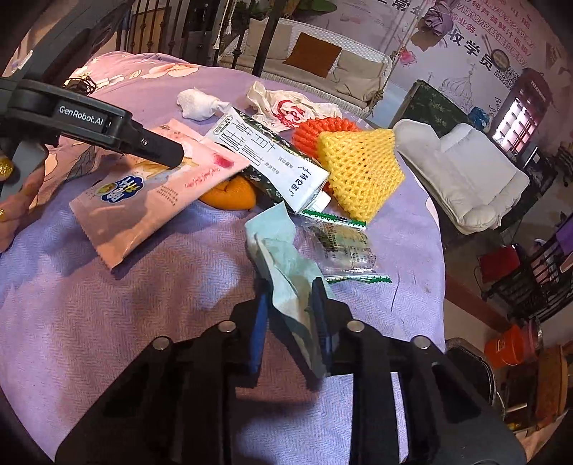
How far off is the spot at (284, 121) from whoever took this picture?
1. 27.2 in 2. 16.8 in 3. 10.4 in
3
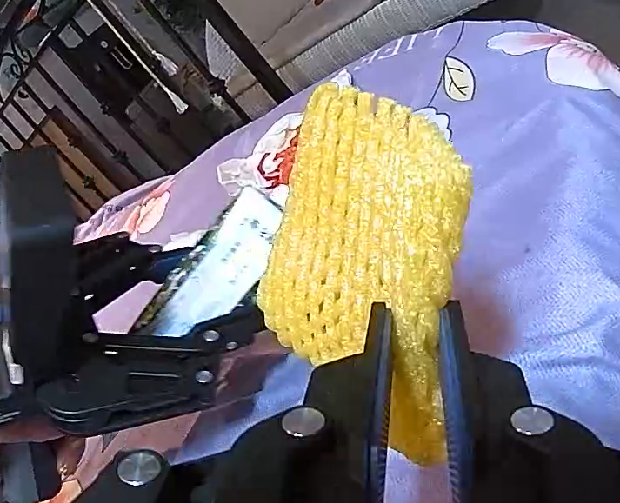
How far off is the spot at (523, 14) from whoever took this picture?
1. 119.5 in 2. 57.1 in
2
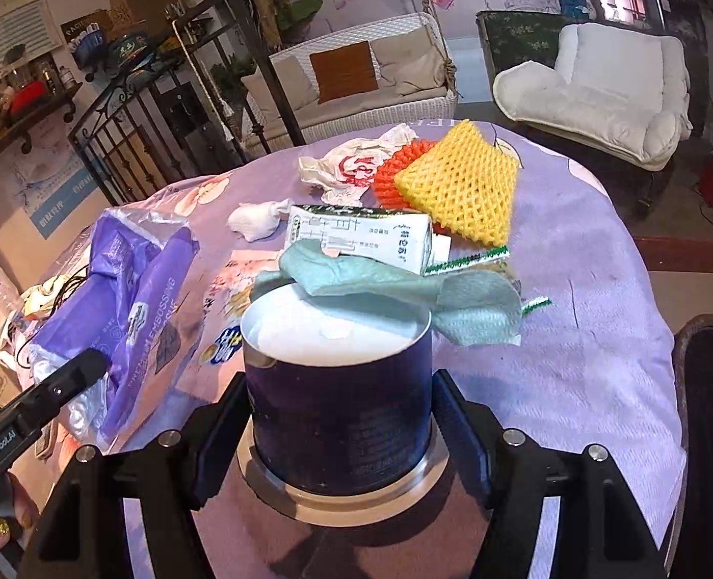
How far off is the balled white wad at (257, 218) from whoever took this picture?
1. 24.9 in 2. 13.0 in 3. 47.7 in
2
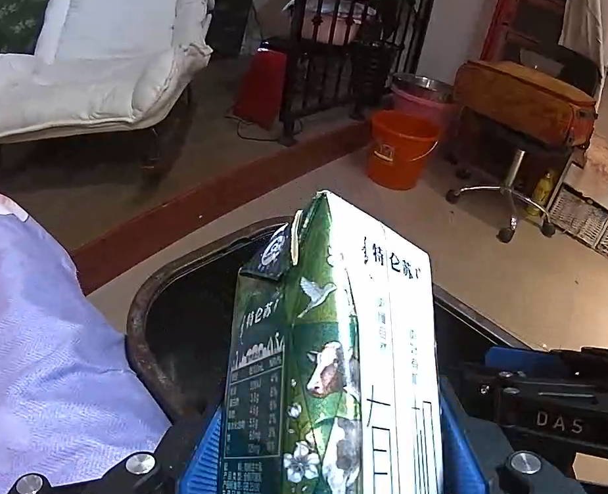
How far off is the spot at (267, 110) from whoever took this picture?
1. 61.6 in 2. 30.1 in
1
